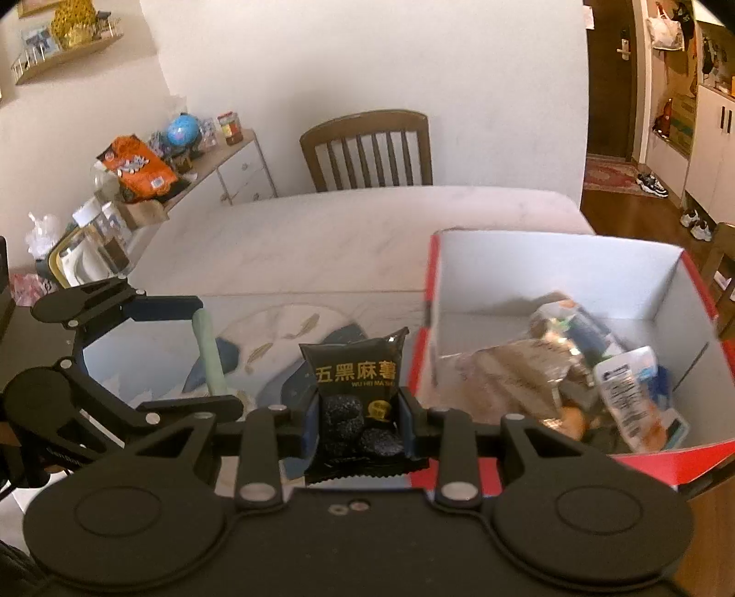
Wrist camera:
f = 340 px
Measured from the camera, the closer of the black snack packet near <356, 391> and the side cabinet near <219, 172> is the black snack packet.
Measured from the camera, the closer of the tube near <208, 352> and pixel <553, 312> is the tube near <208, 352>.
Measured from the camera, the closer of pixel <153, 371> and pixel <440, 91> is pixel <153, 371>.
